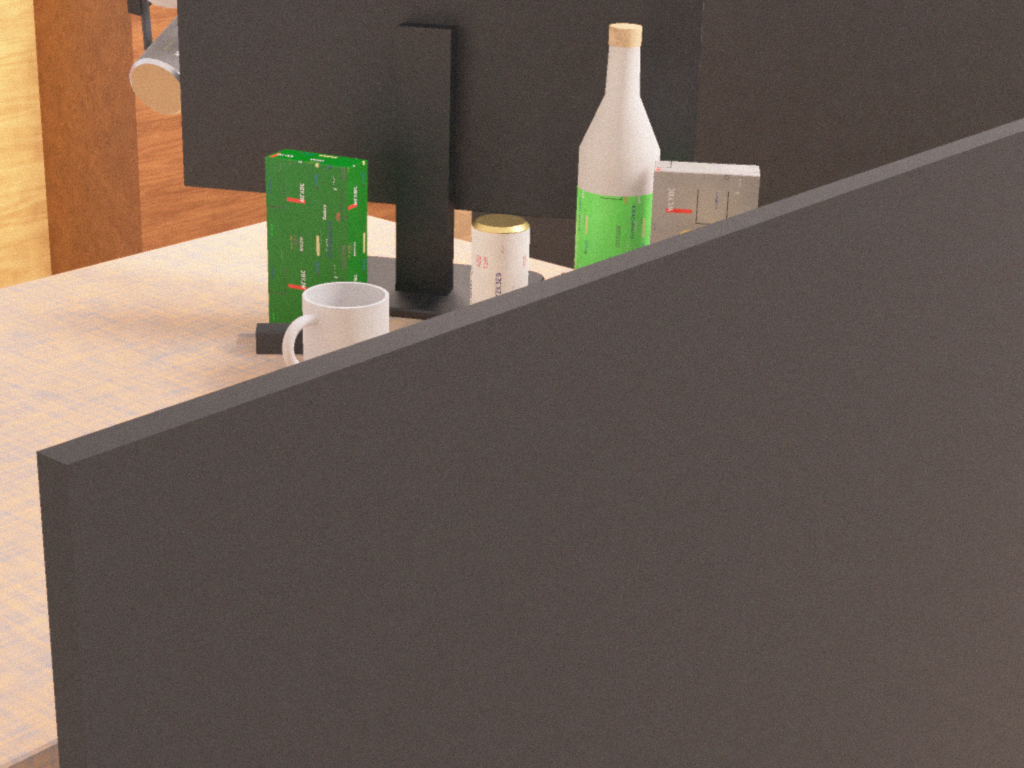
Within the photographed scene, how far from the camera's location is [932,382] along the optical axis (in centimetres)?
132.2

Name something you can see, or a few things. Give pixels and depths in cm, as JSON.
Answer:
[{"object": "box", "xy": [313, 226], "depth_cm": 166.2}, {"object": "plug", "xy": [270, 339], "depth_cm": 164.1}]

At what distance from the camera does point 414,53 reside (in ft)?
5.643

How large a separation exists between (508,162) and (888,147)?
46.8cm

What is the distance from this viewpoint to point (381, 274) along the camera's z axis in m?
1.862

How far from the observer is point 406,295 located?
1797 millimetres

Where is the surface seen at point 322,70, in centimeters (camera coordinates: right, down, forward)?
(-19.1, -31.6, 177.5)

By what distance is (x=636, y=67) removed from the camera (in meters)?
1.624

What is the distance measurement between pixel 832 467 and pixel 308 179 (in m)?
0.641

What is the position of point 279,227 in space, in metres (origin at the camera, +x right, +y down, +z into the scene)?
(-0.221, -0.149, 1.679)

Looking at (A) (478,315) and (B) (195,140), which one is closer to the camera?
(A) (478,315)

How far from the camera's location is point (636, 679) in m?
1.089

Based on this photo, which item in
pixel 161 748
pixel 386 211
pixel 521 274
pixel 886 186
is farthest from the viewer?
pixel 386 211

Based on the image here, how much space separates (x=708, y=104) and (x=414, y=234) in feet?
1.617

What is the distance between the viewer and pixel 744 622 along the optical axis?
3.877 ft

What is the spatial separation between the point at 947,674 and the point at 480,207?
65.3 centimetres

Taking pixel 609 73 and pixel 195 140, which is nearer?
pixel 609 73

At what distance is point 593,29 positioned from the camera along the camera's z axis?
1.699m
